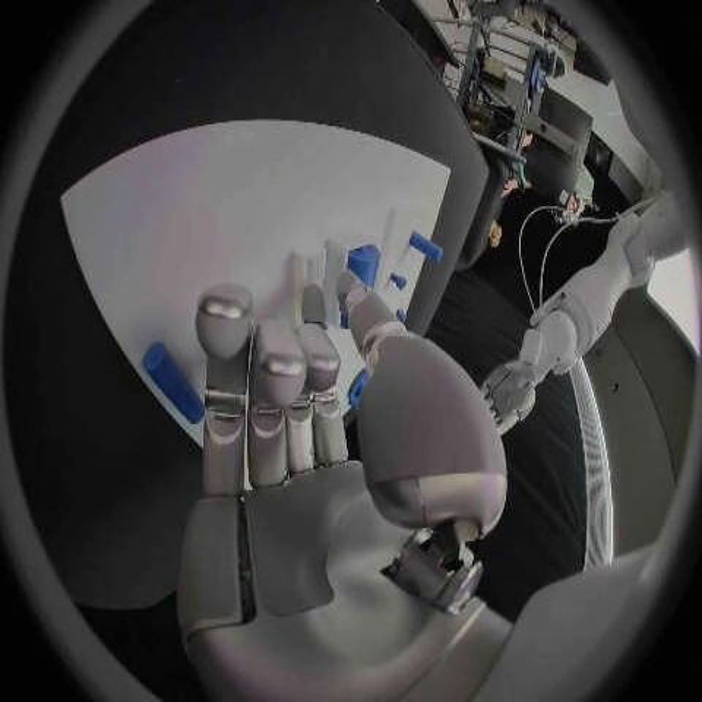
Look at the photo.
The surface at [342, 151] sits 107 millimeters from the camera.
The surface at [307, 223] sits 120 millimeters from the camera.
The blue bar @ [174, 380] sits 84 millimeters from the camera.
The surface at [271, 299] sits 130 millimeters from the camera.
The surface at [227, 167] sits 68 millimeters from the camera.
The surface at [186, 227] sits 68 millimeters from the camera.
